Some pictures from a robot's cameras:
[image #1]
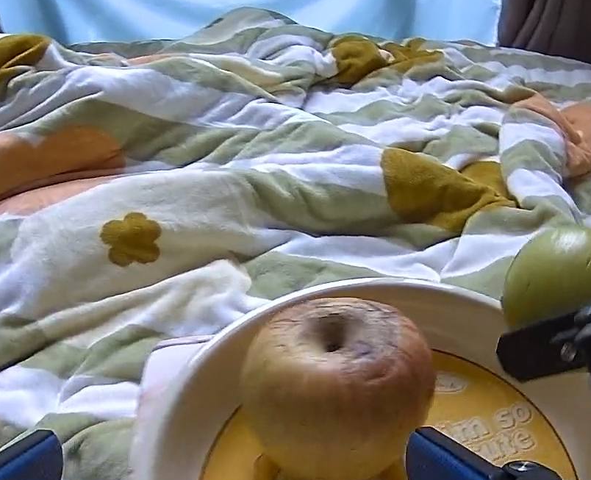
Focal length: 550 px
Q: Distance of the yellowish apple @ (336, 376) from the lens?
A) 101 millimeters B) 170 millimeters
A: B)
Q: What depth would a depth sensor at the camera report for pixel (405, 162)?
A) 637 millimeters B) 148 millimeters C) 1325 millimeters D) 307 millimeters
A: A)
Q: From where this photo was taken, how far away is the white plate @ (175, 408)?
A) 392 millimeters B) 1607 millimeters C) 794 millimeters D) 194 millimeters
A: D)
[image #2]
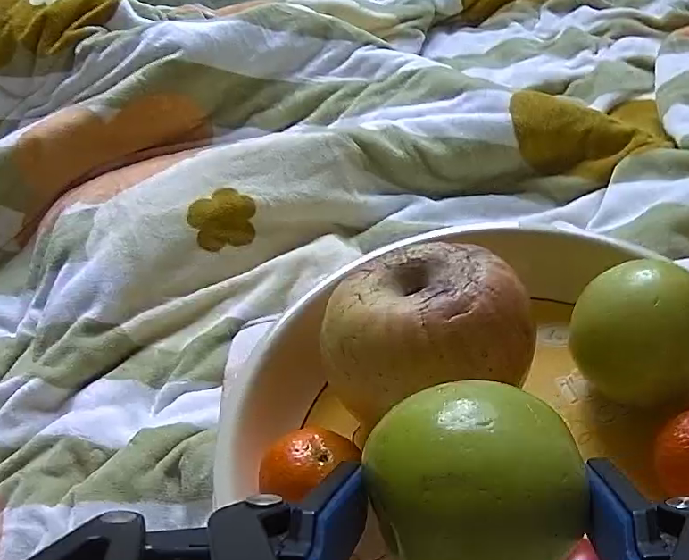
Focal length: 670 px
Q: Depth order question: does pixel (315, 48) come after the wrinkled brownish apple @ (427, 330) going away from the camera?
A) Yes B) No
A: A)
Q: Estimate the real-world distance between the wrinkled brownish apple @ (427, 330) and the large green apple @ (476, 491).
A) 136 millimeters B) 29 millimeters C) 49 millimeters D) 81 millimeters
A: D)
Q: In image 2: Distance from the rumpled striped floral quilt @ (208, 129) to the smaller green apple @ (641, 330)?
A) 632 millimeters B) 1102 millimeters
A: A)
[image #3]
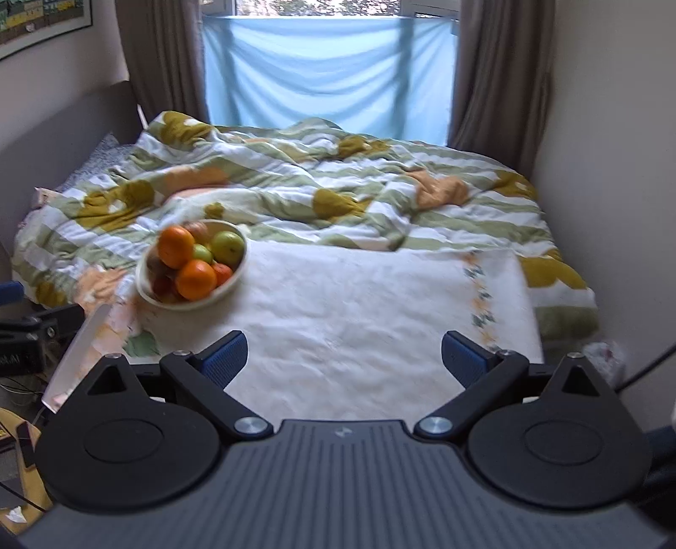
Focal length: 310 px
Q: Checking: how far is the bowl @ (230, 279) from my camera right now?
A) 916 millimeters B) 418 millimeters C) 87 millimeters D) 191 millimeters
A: B)
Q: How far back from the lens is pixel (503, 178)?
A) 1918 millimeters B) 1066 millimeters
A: B)
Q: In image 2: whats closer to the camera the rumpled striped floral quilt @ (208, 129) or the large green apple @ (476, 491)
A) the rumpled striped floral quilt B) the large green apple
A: B)
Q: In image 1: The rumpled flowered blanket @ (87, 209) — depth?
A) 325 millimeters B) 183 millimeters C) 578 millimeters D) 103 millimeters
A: C)
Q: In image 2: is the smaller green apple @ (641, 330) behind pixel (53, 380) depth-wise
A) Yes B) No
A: B)
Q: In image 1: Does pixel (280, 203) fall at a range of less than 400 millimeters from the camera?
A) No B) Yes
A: A)
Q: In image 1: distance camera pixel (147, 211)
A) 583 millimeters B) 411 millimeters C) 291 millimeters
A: A)
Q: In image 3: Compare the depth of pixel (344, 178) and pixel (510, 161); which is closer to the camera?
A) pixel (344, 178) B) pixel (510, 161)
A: A)
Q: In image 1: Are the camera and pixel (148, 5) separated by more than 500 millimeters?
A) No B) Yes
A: B)
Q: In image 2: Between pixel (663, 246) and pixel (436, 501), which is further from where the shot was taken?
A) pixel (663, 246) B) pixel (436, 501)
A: A)
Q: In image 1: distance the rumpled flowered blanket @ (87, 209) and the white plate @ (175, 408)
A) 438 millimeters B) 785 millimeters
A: A)
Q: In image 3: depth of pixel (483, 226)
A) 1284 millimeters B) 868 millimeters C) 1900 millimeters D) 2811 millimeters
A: B)
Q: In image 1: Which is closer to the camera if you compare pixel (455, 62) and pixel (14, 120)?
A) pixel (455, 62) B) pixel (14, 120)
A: B)
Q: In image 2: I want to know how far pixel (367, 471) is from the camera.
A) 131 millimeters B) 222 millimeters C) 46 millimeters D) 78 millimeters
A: A)
